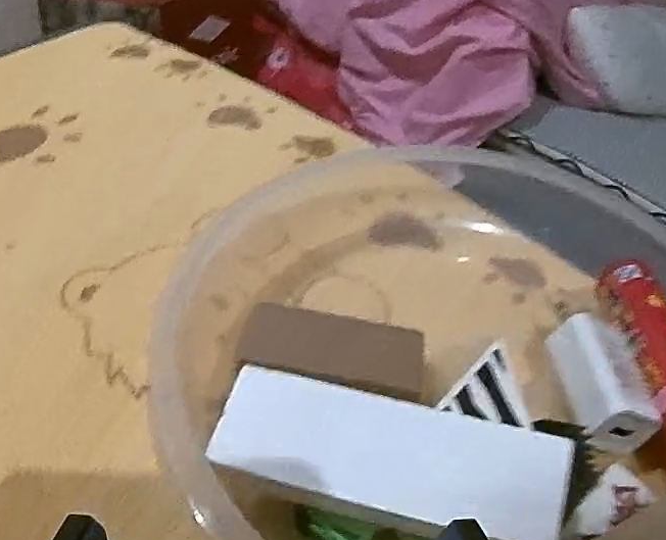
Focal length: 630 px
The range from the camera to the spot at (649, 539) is 139 mm.
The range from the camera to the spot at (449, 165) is 275 mm.
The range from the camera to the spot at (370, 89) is 1246 mm.
